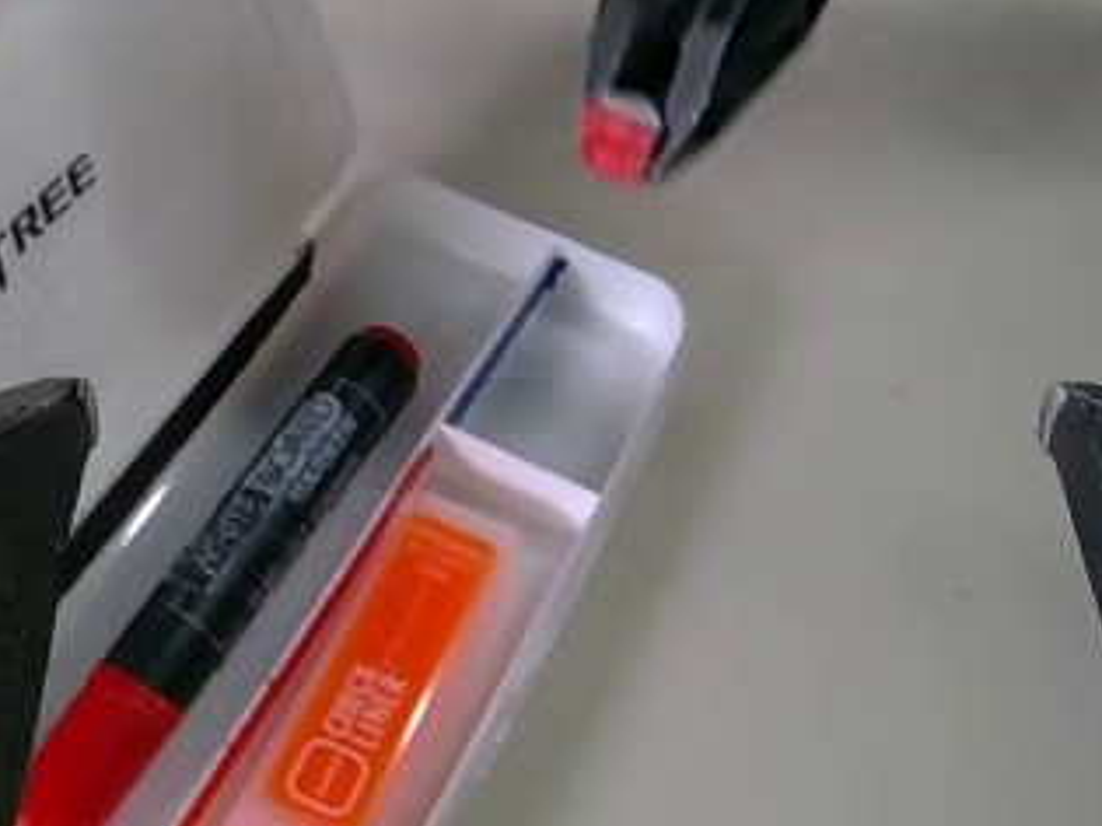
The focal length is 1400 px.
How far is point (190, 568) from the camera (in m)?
0.254
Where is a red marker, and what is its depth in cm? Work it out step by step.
Position in the image: (166, 656)
Edges: (168, 572), (244, 628)
Size in pixels = √((244 − 168)² + (628 − 572)²) = 94 px
Real size ≈ 1.7 cm
Distance = focal length × real size / size in pixels = 1400 × 1.7 / 94 = 25.3 cm
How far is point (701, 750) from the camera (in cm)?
25.8
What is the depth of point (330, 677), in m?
0.243
